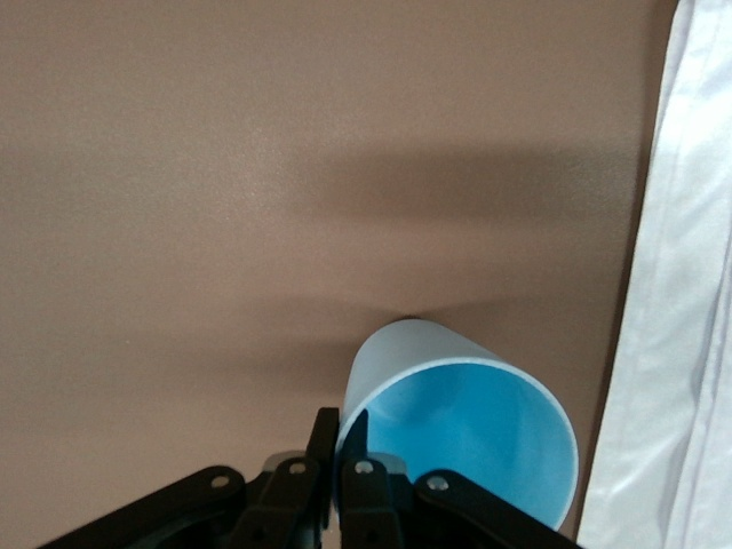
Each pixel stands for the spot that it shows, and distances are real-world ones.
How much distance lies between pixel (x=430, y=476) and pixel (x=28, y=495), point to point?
246 millimetres

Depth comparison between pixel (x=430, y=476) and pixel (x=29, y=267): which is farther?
pixel (x=29, y=267)

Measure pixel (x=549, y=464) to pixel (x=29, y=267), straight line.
244 millimetres

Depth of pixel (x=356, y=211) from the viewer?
201 millimetres

